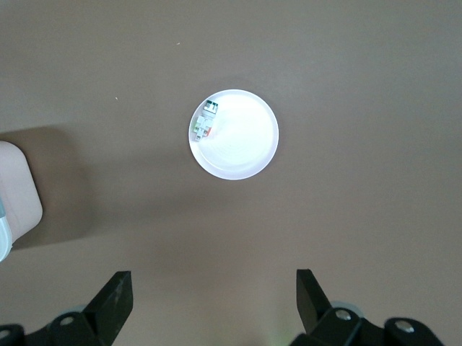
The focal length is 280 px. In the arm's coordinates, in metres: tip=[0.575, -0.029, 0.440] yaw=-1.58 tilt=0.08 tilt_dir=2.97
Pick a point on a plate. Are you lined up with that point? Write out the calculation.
Plate: pixel (245, 148)
Spot straight below the gripper: (228, 161)
Gap right in the picture ≈ 0.038 m
Gap up in the picture ≈ 0.028 m
Picture right, in the arm's axes = (cos(yaw), sin(yaw)) = (cos(-1.58), sin(-1.58)) = (-0.009, -1.000)
Picture up, in the arm's axes = (-sin(yaw), cos(yaw)) = (1.000, -0.009)
Move = gap right * picture right + gap up * picture up = 0.038 * (-0.009, -1.000) + 0.028 * (1.000, -0.009) = (0.028, -0.038) m
Target = tip + move = (0.575, -0.029) + (0.028, -0.038) = (0.603, -0.067) m
Distance to move = sqrt(0.028^2 + (-0.038)^2) = 0.047 m
Lined up (within 0.02 m)? 0.047 >= 0.02, so no
